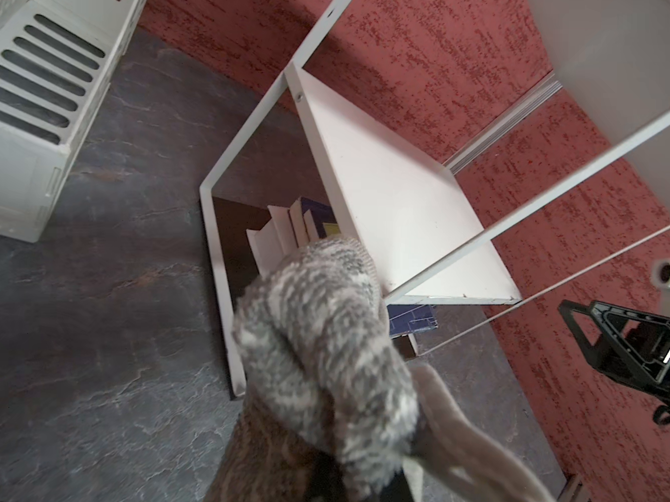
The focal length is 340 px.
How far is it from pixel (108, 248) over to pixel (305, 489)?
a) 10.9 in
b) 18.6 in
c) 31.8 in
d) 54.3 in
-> a)
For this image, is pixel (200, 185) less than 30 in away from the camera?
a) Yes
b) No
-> a)
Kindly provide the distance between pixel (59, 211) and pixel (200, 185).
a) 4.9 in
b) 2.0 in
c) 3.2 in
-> a)
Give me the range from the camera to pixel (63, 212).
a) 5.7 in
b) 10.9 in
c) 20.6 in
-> b)
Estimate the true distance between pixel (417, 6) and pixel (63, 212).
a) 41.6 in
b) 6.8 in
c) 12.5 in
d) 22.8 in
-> d)
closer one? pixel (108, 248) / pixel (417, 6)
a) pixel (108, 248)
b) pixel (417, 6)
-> a)
